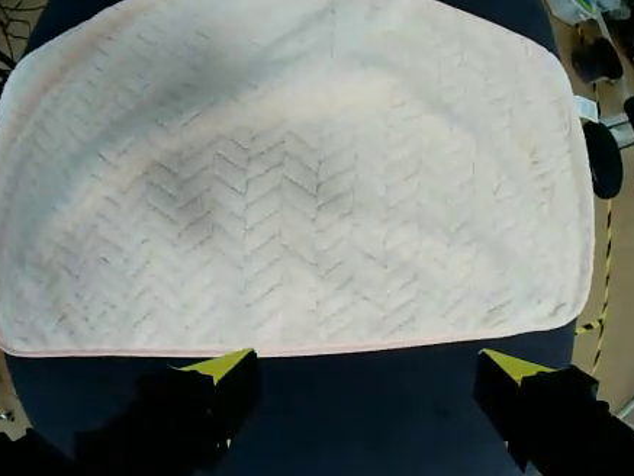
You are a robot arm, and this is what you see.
Pixel (157, 311) lies at roughly 8.4 inches from the camera.
Measured from the camera, pixel (272, 389) is 8.7 inches away.
The camera sees pixel (115, 193) at a depth of 8.3 inches.
As the crow flies, pixel (364, 31) to pixel (585, 171) is 11.4 inches.
The depth of pixel (293, 13) is 8.8 inches.
The range from the camera to pixel (364, 31) is 9.0 inches.
Straight-line distance, pixel (272, 389) to pixel (556, 198): 13.0 inches.
